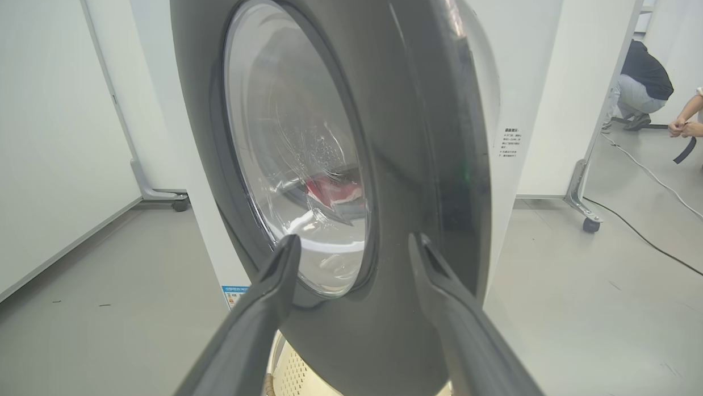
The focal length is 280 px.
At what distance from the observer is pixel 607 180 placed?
1.48m

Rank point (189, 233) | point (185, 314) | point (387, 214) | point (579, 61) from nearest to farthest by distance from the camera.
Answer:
1. point (387, 214)
2. point (185, 314)
3. point (579, 61)
4. point (189, 233)

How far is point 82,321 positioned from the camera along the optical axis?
68.9cm

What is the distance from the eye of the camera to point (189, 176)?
49.2 centimetres

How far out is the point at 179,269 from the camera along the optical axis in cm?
88.1

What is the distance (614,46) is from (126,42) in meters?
1.66

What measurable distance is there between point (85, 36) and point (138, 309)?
96.3 cm

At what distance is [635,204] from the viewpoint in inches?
48.30

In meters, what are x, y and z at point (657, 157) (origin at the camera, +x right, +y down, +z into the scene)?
(2.086, -0.286, 1.810)

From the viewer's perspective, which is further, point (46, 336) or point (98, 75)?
point (98, 75)

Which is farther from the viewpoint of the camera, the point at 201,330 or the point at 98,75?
the point at 98,75

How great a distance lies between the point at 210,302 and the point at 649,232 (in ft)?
5.19

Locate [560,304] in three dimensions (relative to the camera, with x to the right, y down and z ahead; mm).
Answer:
(561, 287, 716)

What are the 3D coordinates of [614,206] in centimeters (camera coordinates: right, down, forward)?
(119.3, 3.7, 122.0)

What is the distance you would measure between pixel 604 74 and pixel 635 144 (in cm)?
180.2

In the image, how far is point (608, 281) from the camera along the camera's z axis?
0.79 meters

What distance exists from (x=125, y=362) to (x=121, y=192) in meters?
0.79

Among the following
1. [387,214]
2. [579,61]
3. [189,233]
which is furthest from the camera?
[189,233]

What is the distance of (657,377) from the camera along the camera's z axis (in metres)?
0.52

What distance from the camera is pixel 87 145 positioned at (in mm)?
966

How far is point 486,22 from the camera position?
374mm

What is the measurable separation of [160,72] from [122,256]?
0.84 m

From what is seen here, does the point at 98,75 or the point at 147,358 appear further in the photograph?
the point at 98,75
